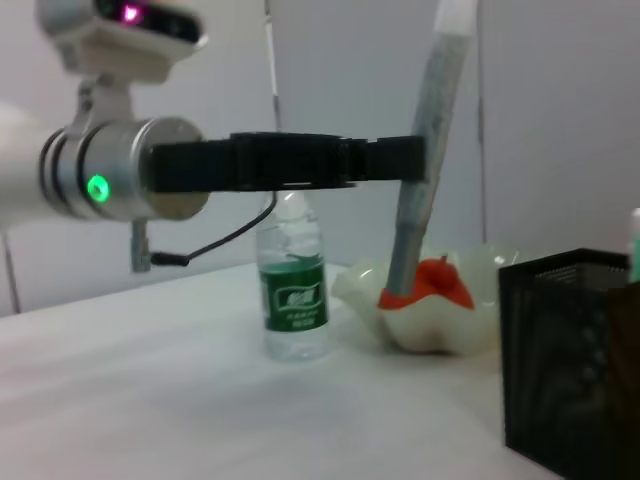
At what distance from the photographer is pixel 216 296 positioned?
0.77 meters

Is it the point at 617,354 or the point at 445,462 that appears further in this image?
the point at 445,462

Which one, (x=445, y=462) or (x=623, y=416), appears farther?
(x=445, y=462)

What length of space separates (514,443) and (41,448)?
0.31m

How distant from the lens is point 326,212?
89.1 centimetres

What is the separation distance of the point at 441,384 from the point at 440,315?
0.169ft

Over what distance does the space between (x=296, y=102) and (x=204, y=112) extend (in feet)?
0.45

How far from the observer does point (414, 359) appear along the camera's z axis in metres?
0.51

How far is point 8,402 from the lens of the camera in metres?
0.50

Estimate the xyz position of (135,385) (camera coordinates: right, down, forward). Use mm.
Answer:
(-160, 121, 512)

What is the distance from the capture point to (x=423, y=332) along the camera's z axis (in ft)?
1.59

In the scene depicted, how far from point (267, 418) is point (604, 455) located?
0.723 feet

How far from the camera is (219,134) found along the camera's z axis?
0.91 meters

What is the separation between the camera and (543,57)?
56.0cm

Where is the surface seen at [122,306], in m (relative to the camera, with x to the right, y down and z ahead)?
(-0.258, 0.082, 0.768)

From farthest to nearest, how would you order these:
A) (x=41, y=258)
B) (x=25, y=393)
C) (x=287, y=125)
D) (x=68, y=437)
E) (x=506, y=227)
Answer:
(x=287, y=125) → (x=41, y=258) → (x=506, y=227) → (x=25, y=393) → (x=68, y=437)

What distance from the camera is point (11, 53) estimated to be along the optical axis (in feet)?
2.51

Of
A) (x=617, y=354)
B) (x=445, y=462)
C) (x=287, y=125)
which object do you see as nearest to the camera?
(x=617, y=354)

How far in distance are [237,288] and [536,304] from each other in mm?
536

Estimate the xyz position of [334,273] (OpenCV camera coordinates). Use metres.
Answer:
(0.011, 0.044, 0.840)

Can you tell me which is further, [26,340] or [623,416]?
[26,340]

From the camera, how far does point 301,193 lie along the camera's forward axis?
1.717 feet

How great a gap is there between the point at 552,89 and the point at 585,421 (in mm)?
348
